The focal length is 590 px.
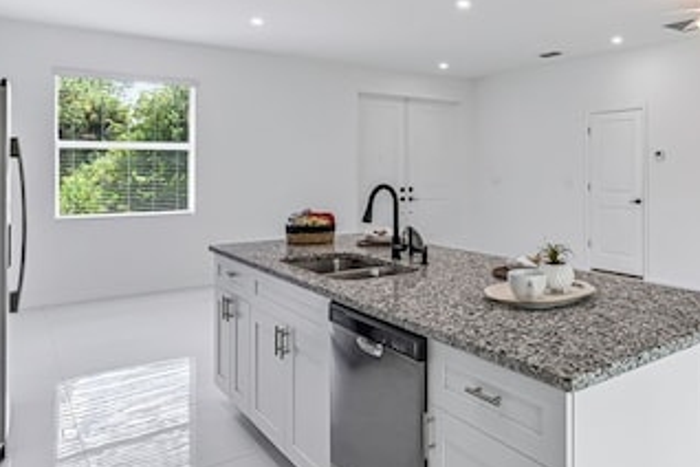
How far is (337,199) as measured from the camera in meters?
7.59

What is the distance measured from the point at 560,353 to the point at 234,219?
19.6 ft

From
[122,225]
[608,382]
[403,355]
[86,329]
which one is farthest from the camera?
[122,225]

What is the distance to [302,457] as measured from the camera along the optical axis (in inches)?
99.1

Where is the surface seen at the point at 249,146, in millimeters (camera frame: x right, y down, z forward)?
(-1058, -1017, 7041)

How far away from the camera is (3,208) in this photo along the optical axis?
2.95m

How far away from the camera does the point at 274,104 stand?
7.12 m

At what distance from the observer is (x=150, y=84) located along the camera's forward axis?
21.6ft

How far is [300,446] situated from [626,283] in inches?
56.3

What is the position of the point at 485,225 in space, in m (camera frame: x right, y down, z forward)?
(2.03, -0.12, 8.51)

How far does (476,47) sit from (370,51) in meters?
1.23

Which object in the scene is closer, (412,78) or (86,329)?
(86,329)

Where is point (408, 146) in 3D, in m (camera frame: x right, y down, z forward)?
(0.86, -1.24, 8.25)

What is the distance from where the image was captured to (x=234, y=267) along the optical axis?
123 inches

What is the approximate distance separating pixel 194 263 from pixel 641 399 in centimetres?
597

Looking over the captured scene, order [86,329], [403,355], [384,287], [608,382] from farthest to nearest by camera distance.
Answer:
[86,329] → [384,287] → [403,355] → [608,382]

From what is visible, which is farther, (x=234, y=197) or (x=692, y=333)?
(x=234, y=197)

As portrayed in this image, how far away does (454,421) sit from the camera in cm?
157

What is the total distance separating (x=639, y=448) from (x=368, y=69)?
6.88 metres

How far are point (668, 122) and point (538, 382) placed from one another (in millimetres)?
5522

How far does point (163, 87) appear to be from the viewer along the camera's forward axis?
21.8ft

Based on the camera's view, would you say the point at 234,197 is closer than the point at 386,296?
No

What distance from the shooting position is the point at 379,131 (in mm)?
8027
